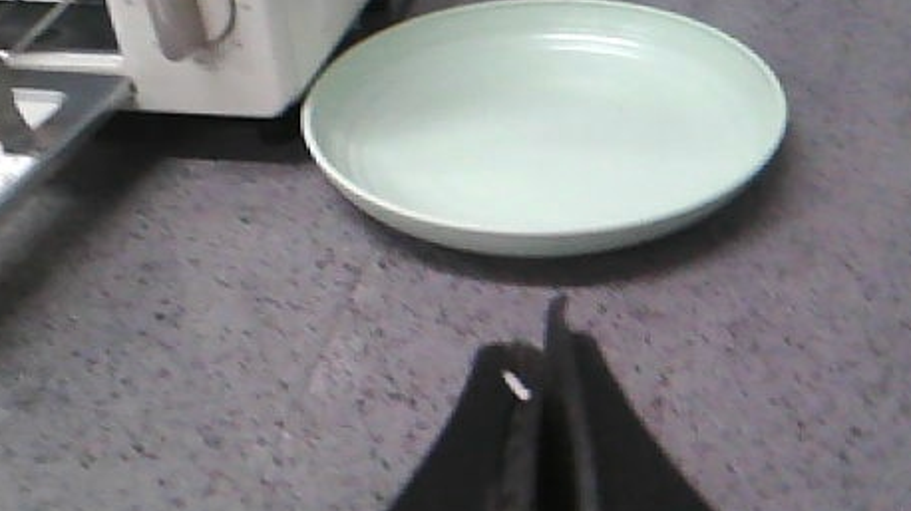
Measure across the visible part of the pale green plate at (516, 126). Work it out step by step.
Real size ≈ 18.6 cm
Edge pixels: (303, 127), (784, 127)
Size in pixels = 784 - 303 = 481 px
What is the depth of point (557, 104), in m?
0.444
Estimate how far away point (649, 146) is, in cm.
40.8
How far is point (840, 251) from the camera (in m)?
0.355
